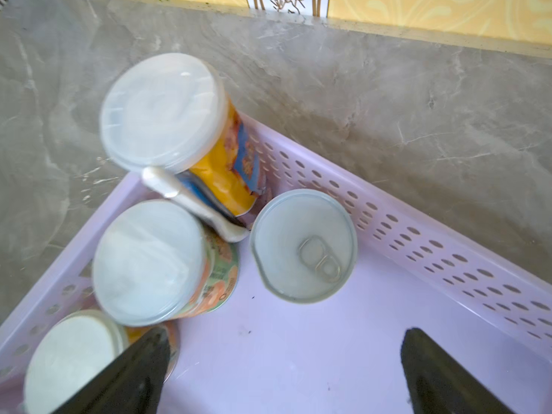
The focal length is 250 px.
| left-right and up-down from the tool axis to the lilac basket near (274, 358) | Left: 0.2 in; down: 4.5 in. |
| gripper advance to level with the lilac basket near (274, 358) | 2.7 in. |
